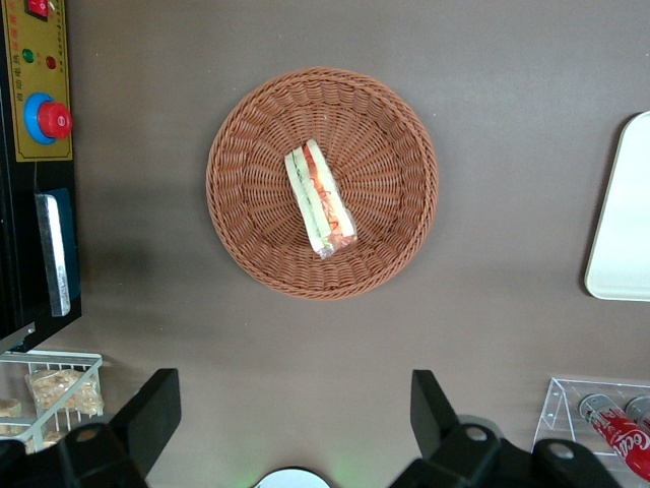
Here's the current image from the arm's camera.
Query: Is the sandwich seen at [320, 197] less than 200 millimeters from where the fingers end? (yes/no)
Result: no
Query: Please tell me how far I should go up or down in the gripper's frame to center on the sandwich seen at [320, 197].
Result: 62 millimeters up
